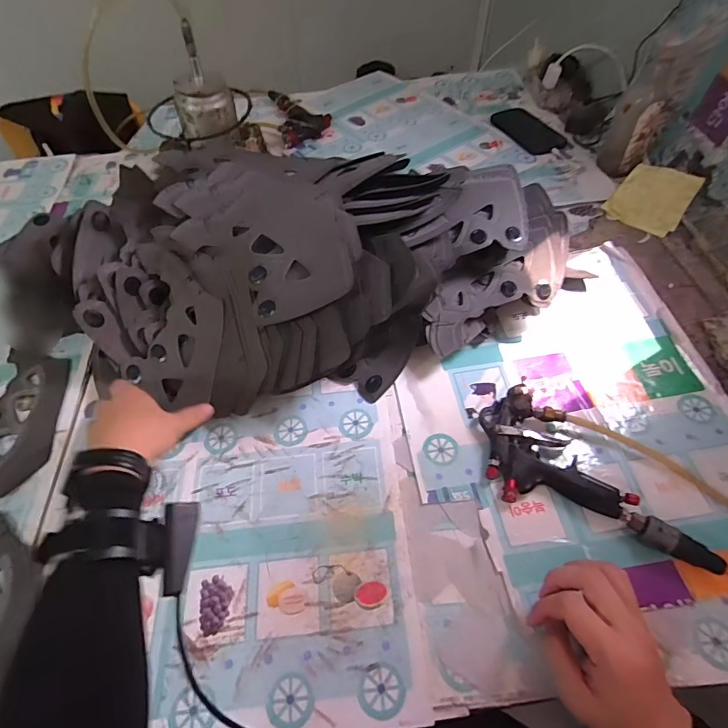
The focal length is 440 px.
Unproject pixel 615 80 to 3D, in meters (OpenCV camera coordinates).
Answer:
(0.527, -0.594, 0.911)

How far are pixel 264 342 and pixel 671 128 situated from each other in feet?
2.718

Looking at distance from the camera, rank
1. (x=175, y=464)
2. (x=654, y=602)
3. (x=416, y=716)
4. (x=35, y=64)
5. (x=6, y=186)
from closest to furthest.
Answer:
(x=416, y=716)
(x=654, y=602)
(x=175, y=464)
(x=6, y=186)
(x=35, y=64)

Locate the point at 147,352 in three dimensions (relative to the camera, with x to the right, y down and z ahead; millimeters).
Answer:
(-275, -15, 552)

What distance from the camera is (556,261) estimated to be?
57.5 cm

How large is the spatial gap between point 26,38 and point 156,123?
3.888 feet

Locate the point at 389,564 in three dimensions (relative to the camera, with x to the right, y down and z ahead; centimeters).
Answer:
(2.5, 20.3, 43.8)

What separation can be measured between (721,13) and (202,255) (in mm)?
864

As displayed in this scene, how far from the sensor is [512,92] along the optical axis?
1060mm

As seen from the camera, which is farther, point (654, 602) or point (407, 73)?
point (407, 73)

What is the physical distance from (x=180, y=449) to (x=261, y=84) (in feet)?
6.211

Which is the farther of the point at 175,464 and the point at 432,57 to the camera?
the point at 432,57

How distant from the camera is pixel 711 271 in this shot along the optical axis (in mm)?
672

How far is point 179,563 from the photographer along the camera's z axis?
0.350 m

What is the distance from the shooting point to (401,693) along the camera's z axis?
0.379m

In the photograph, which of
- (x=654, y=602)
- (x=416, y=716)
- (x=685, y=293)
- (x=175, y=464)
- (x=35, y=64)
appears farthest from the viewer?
(x=35, y=64)

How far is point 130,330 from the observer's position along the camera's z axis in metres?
0.551

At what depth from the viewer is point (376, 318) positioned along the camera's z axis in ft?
1.562

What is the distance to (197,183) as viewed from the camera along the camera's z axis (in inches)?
21.09

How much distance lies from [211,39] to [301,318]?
184.1 centimetres

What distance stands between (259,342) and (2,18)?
6.741 feet

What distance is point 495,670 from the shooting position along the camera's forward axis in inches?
15.10

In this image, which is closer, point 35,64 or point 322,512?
point 322,512
